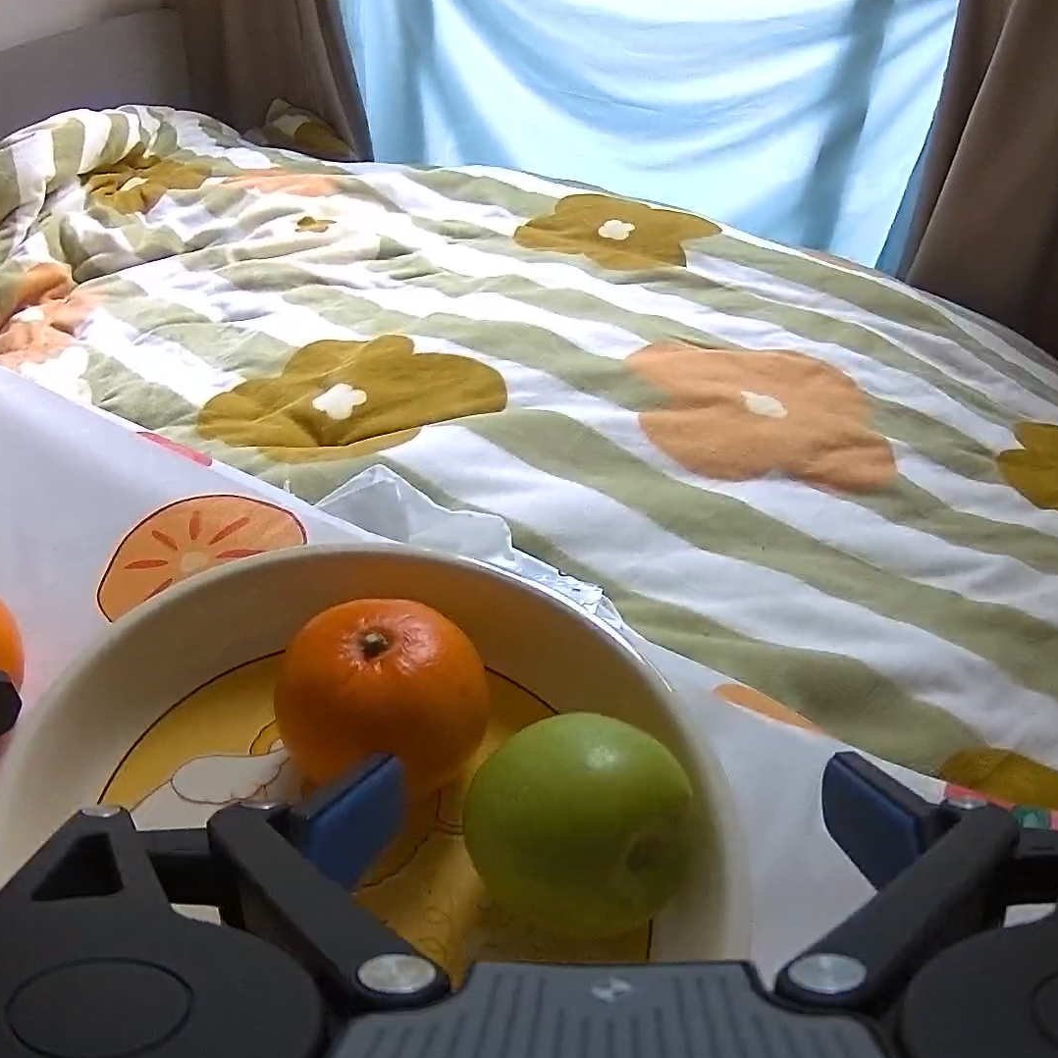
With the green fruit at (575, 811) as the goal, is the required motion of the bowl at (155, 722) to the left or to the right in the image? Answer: right
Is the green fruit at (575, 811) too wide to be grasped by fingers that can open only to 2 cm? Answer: yes
